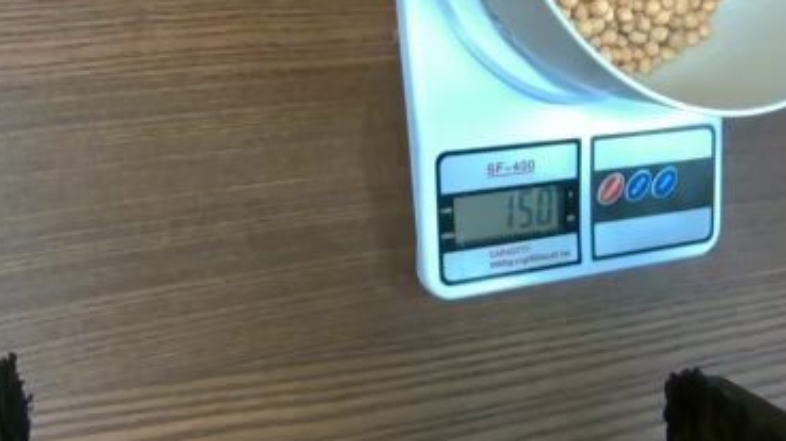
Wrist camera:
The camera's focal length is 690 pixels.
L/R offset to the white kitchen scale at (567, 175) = 87 mm to the right.
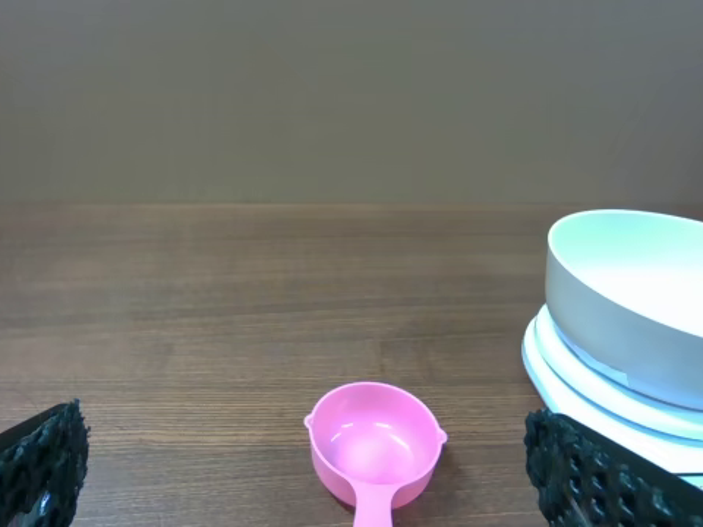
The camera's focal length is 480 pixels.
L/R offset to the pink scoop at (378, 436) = 37 mm to the right.
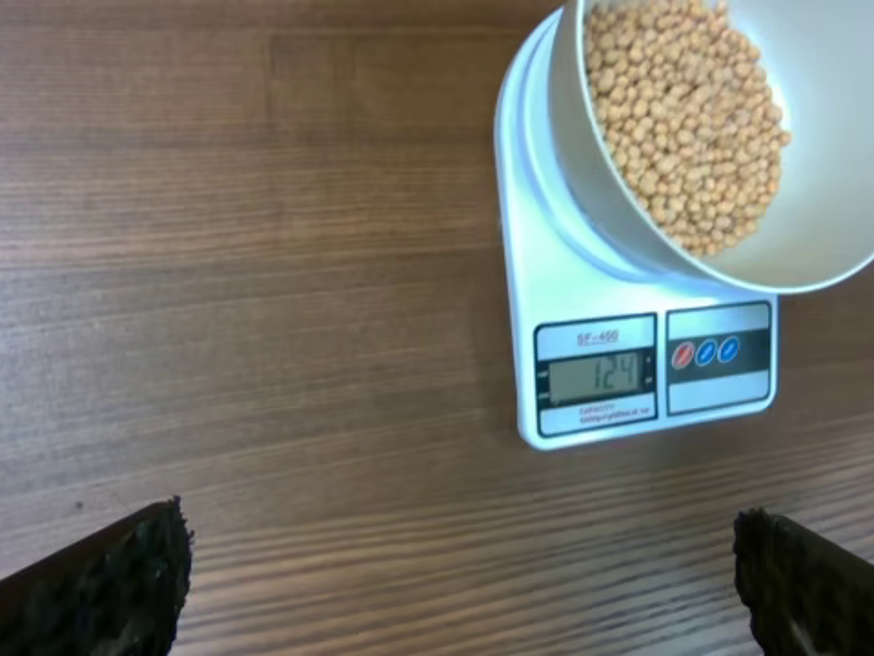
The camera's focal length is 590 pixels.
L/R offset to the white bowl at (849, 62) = 169 mm to the right.
